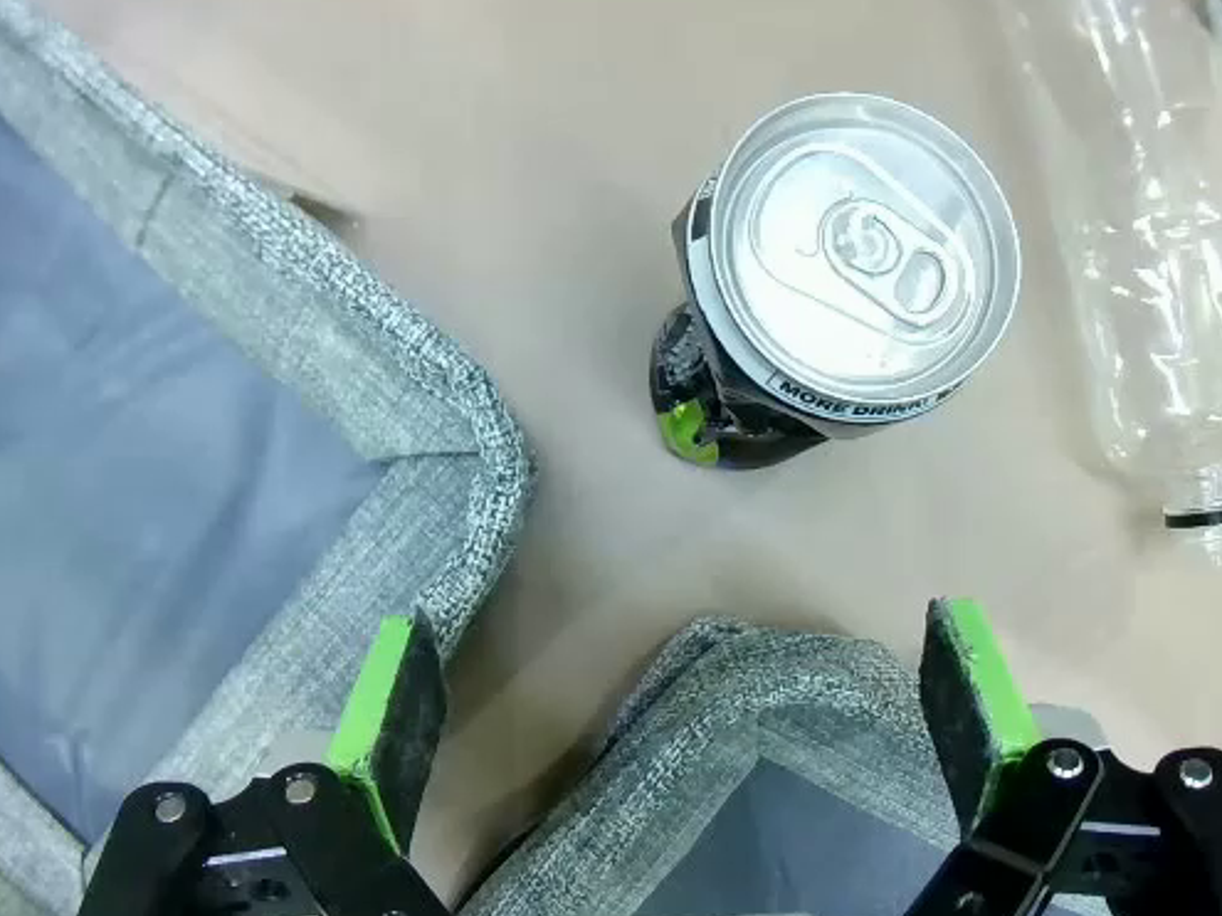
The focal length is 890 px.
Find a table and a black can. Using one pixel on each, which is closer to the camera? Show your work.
Table: pixel (485, 8), depth ≈ 27.0 cm
Black can: pixel (855, 277), depth ≈ 13.9 cm
Compare the depths: 13.9 < 27.0
Answer: black can
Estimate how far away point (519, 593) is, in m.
0.249
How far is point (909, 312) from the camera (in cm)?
13.9
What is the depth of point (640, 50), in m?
0.276
